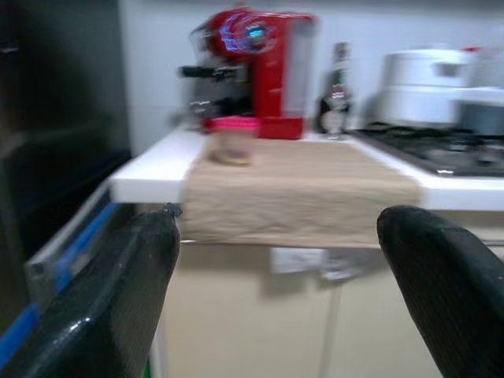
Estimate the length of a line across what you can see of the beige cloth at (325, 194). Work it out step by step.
Physical span ≈ 32.3 cm
Endpoints: (183, 189), (421, 198)
Apparent span = √((421 - 183)² + (198 - 189)²) = 238 px
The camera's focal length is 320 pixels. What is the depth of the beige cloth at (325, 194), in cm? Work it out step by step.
Distance from the camera = focal length · physical span / apparent span = 320 · 32.3 / 238 = 43.4 cm
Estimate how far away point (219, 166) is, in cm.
47.3
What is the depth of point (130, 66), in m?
0.851
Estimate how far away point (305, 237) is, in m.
0.437
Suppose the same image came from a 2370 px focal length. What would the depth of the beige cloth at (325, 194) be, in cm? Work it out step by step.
Distance from the camera = focal length · physical span / apparent span = 2370 · 32.3 / 238 = 321.6 cm
